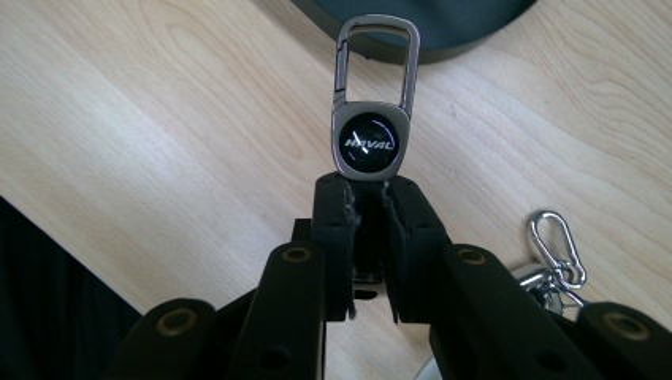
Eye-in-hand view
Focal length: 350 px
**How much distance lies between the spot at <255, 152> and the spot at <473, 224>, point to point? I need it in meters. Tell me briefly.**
That's roughly 0.136 metres.

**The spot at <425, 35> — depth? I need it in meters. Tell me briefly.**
0.194 metres.

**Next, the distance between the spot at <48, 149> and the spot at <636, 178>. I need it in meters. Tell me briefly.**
They're about 0.349 metres apart.

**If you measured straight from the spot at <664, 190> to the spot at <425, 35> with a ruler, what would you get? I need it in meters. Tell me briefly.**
roughly 0.175 metres

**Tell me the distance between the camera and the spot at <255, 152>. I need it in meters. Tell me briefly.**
0.200 metres from the camera.

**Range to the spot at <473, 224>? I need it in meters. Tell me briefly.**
Maybe 0.207 metres.

